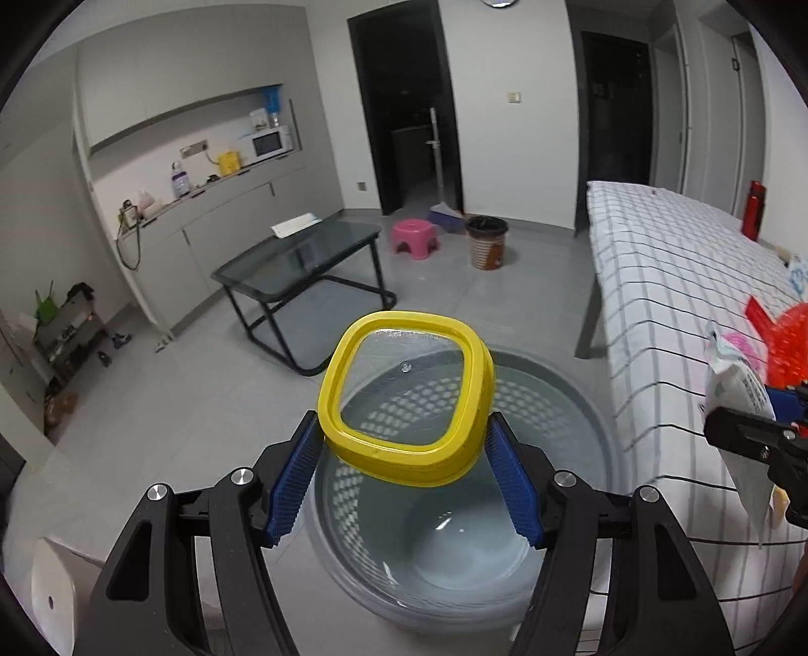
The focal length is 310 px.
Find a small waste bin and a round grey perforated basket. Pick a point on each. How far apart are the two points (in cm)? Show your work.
Small waste bin: pixel (486, 240), depth: about 167.5 cm
Round grey perforated basket: pixel (571, 399), depth: about 25.5 cm
Offset across the image: about 68.6 cm
Depth offset = 167.5 - 25.5 = 142.0 cm
Total distance = sqrt(offset across the image^2 + depth offset^2) = sqrt(68.6^2 + 142.0^2) = 157.7 cm
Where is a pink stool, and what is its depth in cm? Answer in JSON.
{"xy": [415, 237], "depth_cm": 194.5}
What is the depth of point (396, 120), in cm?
247.1
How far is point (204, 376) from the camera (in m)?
1.424
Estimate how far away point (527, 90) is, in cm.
149.8
